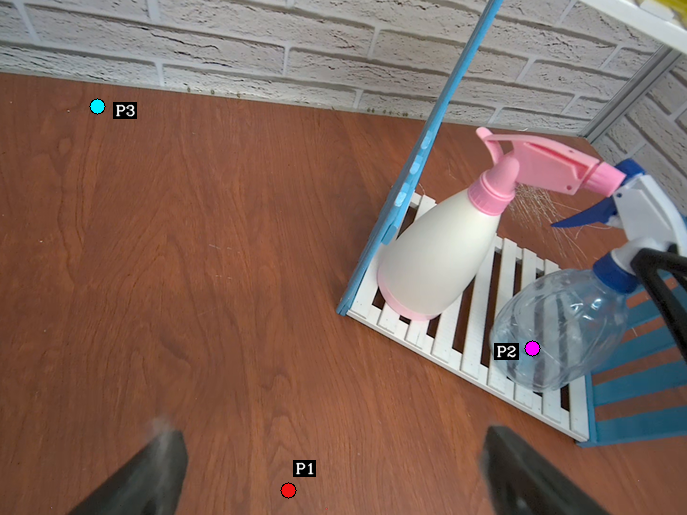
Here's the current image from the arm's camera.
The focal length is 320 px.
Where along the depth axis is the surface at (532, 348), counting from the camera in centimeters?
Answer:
approx. 30.8 centimetres
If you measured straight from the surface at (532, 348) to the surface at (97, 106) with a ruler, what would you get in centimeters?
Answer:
approx. 57.6 centimetres
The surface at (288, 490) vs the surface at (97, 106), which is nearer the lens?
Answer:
the surface at (288, 490)
